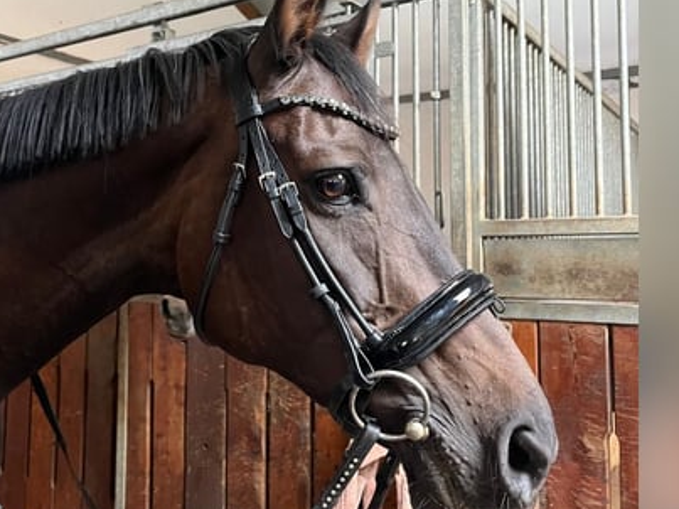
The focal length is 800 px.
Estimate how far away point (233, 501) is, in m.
1.695
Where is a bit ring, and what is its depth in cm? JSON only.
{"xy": [413, 422], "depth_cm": 81.5}
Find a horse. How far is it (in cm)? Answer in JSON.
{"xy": [238, 272], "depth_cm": 89.6}
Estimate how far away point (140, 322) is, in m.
1.947
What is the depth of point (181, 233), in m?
0.931
